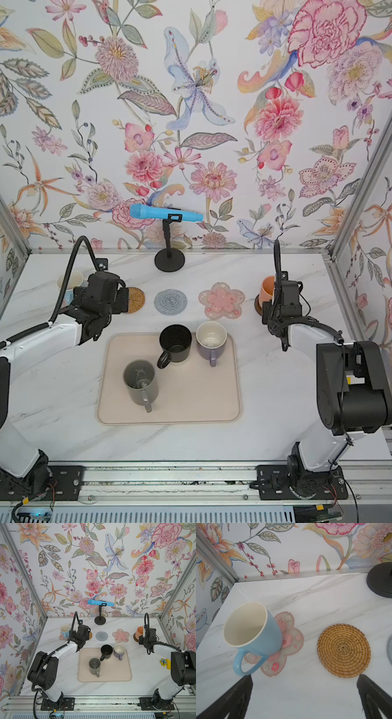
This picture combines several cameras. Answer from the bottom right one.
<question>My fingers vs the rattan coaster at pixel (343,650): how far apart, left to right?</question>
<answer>0.084 m to the right</answer>
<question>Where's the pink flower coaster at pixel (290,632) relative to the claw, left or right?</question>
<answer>left</answer>
